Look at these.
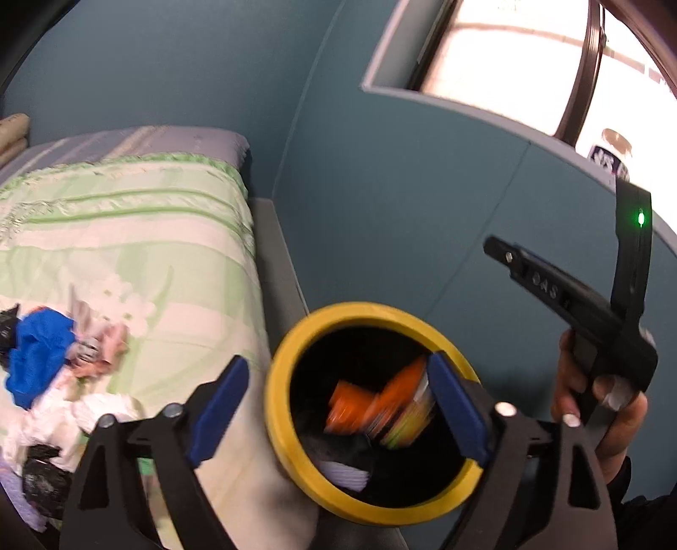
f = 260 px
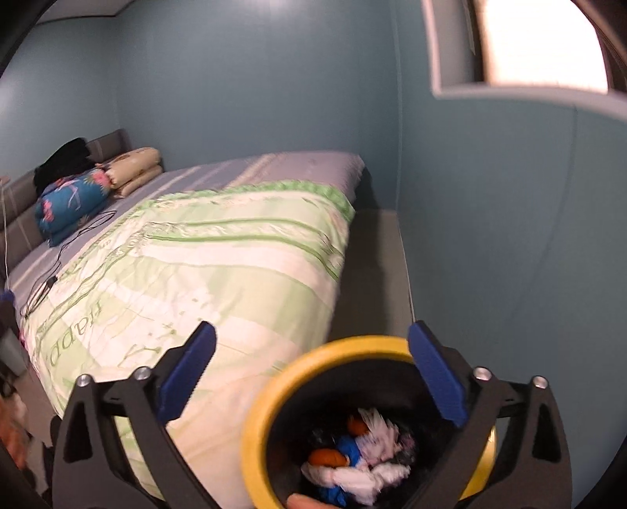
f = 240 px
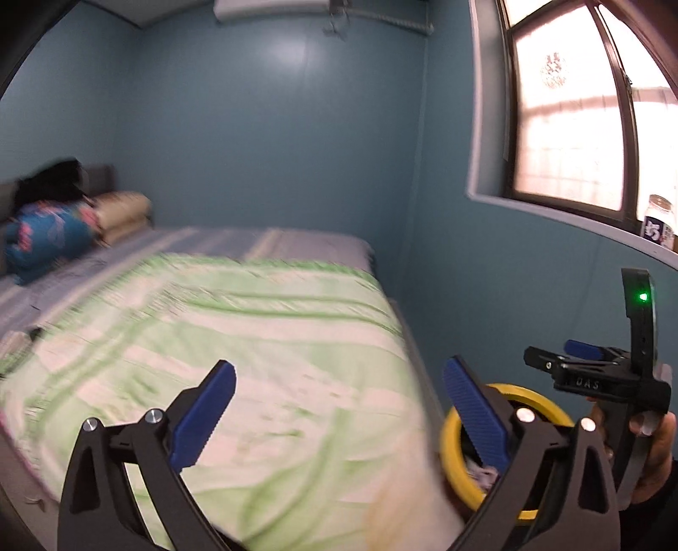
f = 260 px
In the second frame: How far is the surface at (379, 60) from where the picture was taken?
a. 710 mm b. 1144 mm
b. 1144 mm
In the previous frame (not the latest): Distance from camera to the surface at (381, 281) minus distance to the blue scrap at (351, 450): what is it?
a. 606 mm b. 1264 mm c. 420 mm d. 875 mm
d. 875 mm
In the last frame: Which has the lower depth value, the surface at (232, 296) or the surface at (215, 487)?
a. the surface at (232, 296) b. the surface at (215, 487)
b. the surface at (215, 487)
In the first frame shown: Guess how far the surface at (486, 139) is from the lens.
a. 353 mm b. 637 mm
a. 353 mm
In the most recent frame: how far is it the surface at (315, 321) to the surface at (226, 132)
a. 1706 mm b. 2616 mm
a. 1706 mm
